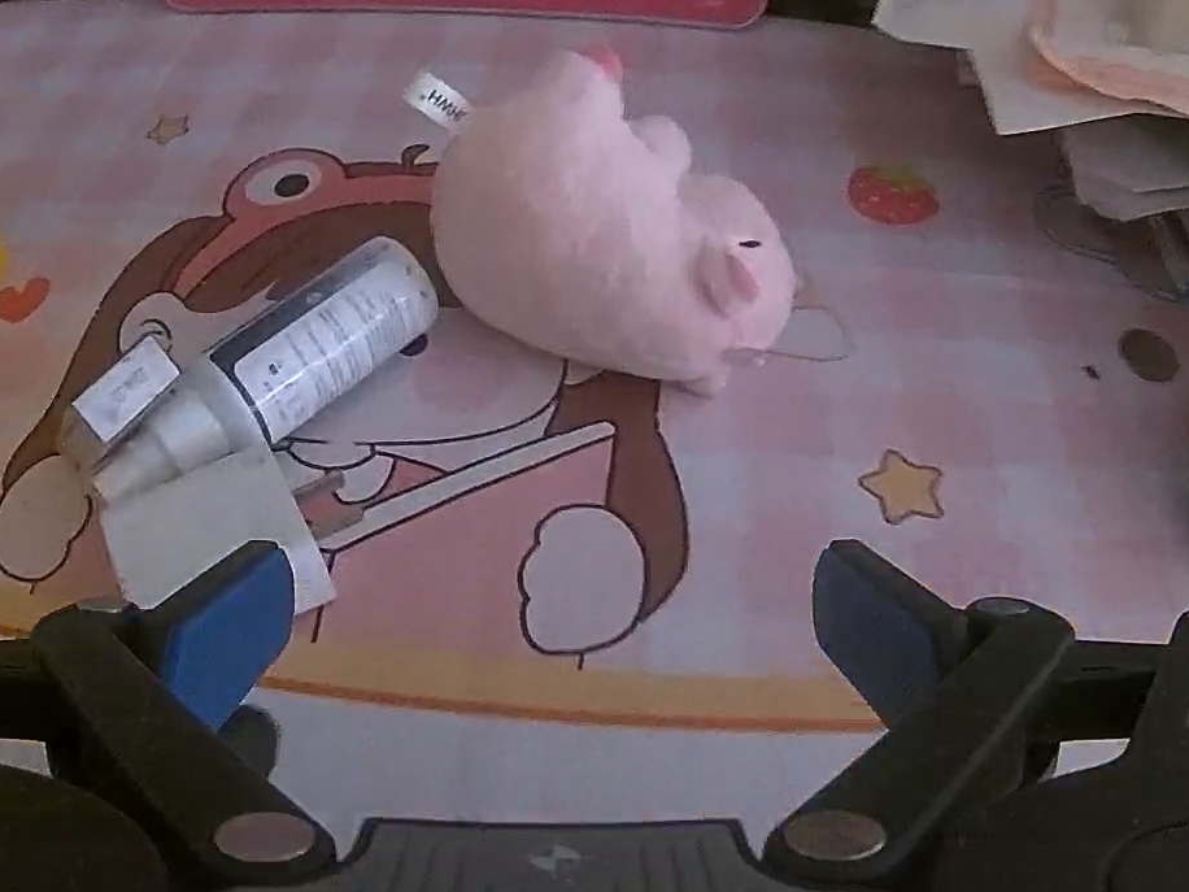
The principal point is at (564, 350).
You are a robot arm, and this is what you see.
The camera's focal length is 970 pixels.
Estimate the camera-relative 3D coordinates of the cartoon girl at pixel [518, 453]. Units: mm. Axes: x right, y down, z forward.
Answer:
(-8, 38, 282)
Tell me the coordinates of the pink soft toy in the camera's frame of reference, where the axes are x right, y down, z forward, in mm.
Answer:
(10, -22, 263)
